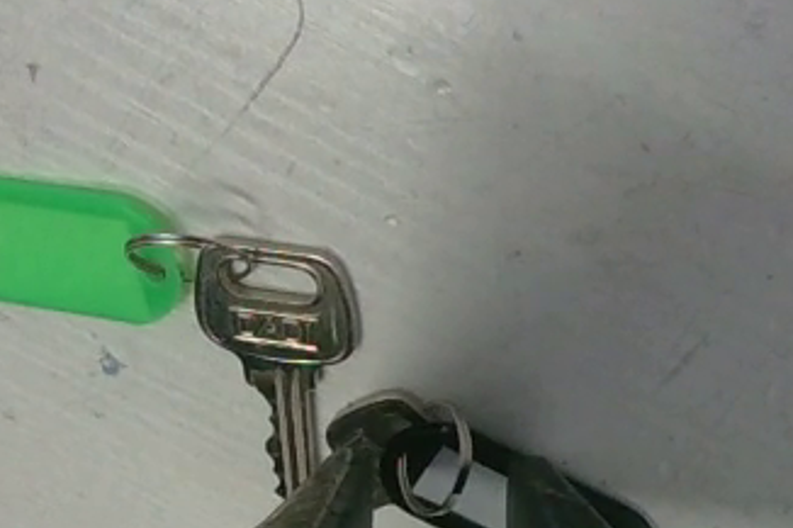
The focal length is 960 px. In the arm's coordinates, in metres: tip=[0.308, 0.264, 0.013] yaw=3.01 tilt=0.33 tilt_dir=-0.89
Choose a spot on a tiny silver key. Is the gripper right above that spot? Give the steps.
Tiny silver key: pixel (280, 332)
Going straight down, the gripper lands at: (446, 444)
Gap right in the picture ≈ -0.026 m
Gap up in the picture ≈ 0.017 m
Picture right, in the arm's axes = (cos(yaw), sin(yaw)) = (cos(3.01), sin(3.01)) = (-0.991, 0.131)
Picture up, in the arm's axes = (-sin(yaw), cos(yaw)) = (-0.131, -0.991)
Move = gap right · picture right + gap up · picture up = -0.026 · (-0.991, 0.131) + 0.017 · (-0.131, -0.991) = (0.024, -0.020) m
Target = tip + move = (0.308, 0.264) + (0.024, -0.020) = (0.332, 0.244) m
Distance to move = √(0.024² + (-0.020)²) = 0.031 m
Lined up (within 0.02 m)? 0.031 ≥ 0.02, so no
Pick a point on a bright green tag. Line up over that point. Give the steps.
Bright green tag: pixel (27, 242)
Going straight down, the gripper lands at: (446, 444)
Gap right in the picture ≈ -0.068 m
Gap up in the picture ≈ 0.027 m
Picture right, in the arm's axes = (cos(yaw), sin(yaw)) = (cos(3.01), sin(3.01)) = (-0.991, 0.131)
Picture up, in the arm's axes = (-sin(yaw), cos(yaw)) = (-0.131, -0.991)
Move = gap right · picture right + gap up · picture up = -0.068 · (-0.991, 0.131) + 0.027 · (-0.131, -0.991) = (0.064, -0.036) m
Target = tip + move = (0.308, 0.264) + (0.064, -0.036) = (0.372, 0.228) m
Distance to move = √(0.064² + (-0.036)²) = 0.073 m
Already lined up (within 0.02 m)? 0.073 ≥ 0.02, so no
